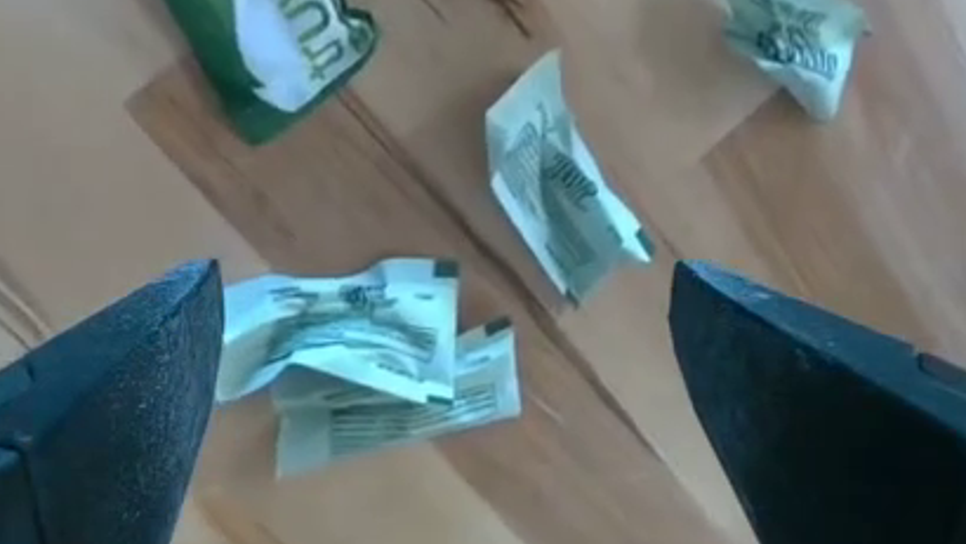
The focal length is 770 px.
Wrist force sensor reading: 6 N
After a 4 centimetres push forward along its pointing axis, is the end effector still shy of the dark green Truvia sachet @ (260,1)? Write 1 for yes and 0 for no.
1
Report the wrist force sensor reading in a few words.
6 N
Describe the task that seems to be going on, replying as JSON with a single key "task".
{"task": "picking up small packets from a wooden surface"}
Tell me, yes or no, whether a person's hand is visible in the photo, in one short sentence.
No, there is no person's hand visible.
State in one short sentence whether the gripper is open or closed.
The gripper is open.
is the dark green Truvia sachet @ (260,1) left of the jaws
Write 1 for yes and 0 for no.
1
